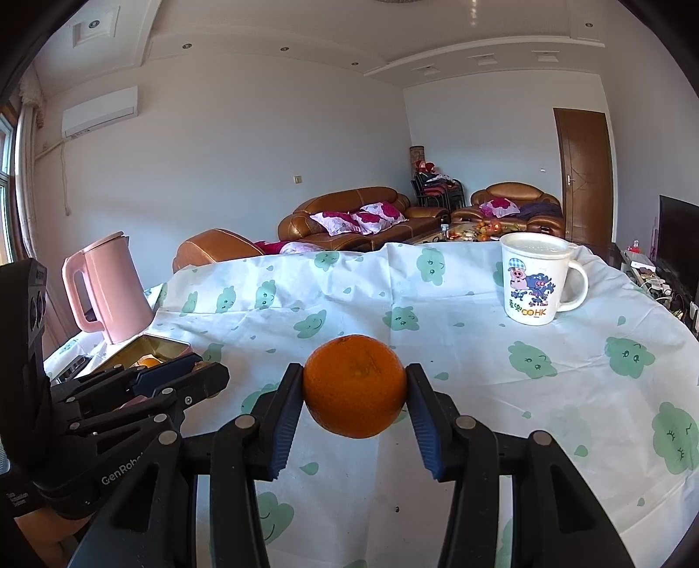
- How wide is the large orange from the gripper's point of view, in millimeters? A rough figure will do. Tell me briefly.
- Just about 43 mm.
- What's nearer the camera in this picture, the pink kettle or the large orange? Tell me briefly.
- Should be the large orange.
